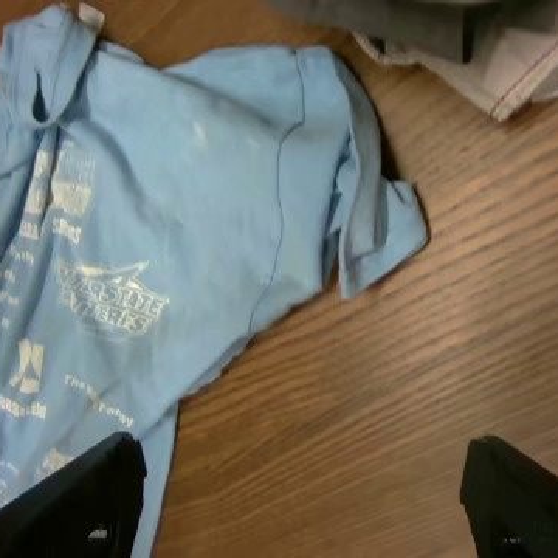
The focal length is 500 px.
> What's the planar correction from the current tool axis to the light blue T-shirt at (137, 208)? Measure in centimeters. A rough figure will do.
12 cm left, 3 cm down.
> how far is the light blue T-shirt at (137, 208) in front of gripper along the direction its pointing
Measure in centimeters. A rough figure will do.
27 cm.
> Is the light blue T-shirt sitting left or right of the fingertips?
Left.
